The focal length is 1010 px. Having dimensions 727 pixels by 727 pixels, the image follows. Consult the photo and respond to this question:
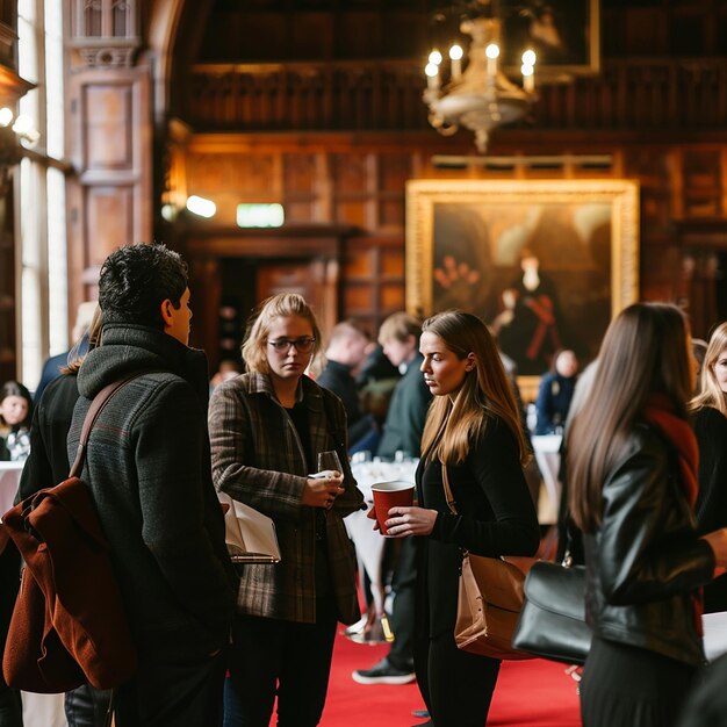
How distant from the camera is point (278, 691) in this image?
302 centimetres

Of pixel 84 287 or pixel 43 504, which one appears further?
pixel 84 287

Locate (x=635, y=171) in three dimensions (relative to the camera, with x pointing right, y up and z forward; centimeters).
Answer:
(333, 235, 1231)

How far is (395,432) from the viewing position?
584cm

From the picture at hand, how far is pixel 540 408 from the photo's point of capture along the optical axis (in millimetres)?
8859

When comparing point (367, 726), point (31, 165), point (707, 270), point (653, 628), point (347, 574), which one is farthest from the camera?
point (707, 270)

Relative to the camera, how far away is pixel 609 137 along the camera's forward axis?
12.2m

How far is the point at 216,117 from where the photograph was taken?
12.3m

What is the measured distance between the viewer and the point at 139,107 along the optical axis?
34.9 feet

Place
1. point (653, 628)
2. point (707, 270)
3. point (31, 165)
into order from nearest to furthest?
point (653, 628), point (31, 165), point (707, 270)

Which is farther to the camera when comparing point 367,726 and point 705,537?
point 367,726

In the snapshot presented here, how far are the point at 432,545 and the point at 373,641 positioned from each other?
9.68 ft

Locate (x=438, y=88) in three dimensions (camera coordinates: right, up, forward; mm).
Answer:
(719, 2636, 9656)

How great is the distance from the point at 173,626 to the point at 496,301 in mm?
10397

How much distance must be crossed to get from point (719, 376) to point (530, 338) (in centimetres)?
905

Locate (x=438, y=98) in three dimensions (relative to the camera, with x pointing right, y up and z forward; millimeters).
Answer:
(718, 2545, 9648)

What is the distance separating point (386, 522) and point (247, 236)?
383 inches

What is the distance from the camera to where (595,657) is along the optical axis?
1.99m

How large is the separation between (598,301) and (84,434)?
421 inches

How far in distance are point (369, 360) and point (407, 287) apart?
17.5 ft

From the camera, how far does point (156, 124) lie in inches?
428

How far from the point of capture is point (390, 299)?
1241cm

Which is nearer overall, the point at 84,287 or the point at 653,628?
the point at 653,628
